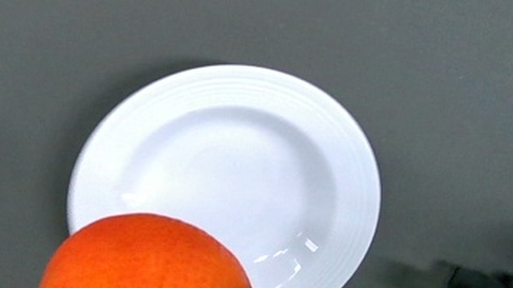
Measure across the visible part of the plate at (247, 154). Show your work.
Real span ~ 21.1 cm
Edges: (101, 121), (374, 230)
Span in the image = sqrt((374 - 101)**2 + (230 - 121)**2) = 294 px
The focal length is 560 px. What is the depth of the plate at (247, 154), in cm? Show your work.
Distance from the camera = focal length * real span / span in the image = 560 * 21.1 / 294 = 40.2 cm
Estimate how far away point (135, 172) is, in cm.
39.8
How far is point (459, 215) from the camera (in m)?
0.438
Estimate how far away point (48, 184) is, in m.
0.419
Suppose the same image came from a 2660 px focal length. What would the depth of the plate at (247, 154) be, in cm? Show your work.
Distance from the camera = focal length * real span / span in the image = 2660 * 21.1 / 294 = 190.9 cm
